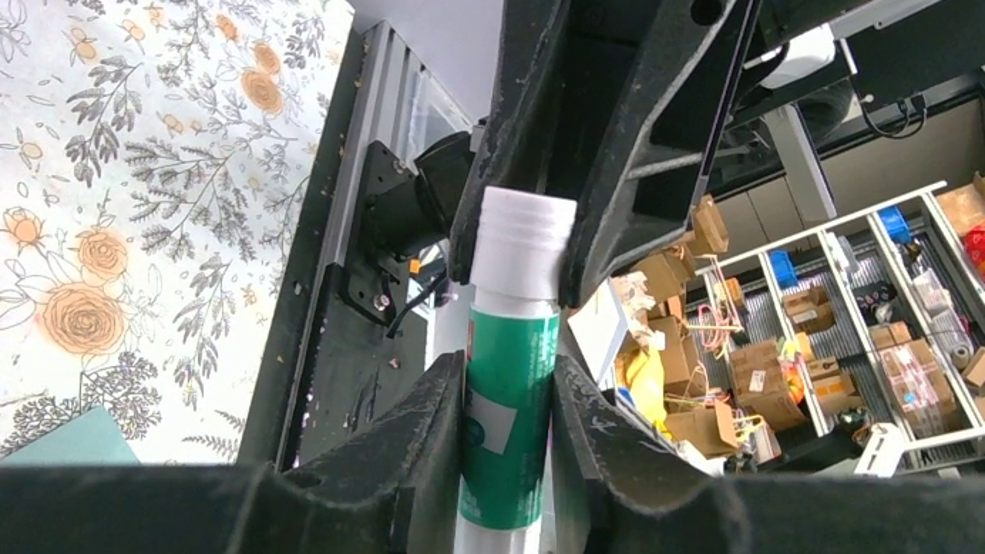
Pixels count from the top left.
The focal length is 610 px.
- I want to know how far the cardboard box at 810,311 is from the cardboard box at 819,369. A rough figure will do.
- Somewhere around 41cm.
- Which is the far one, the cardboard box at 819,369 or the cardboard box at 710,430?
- The cardboard box at 819,369 is further.
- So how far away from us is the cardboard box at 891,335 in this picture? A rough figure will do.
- It's 352cm away.
